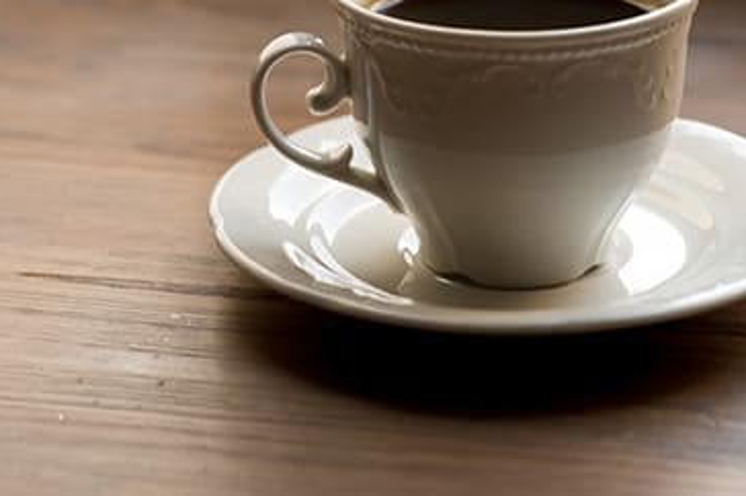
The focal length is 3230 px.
**Question:** Estimate the distance between the camera and the cup rim at pixel (517, 33). Answer in mm. No need to be exact. Leave out the unit.
**Answer:** 728

**Question:** how far away is the saucer at pixel (642, 273) from the camera in this shot
Answer in mm. No need to be exact. Leave out the unit.
**Answer:** 772

**Question:** What's the depth to the spot at (158, 177), in mm? No need to be exact. Leave out the unit.
**Answer:** 891

**Question:** I want the one farther from the camera, the spot at (179, 119) or the spot at (187, 320).
**Answer:** spot at (179, 119)

**Question:** The white ceramic cup at pixel (503, 95) — depth, in mm? No need to be exact. Leave out the unit.
**Answer:** 732

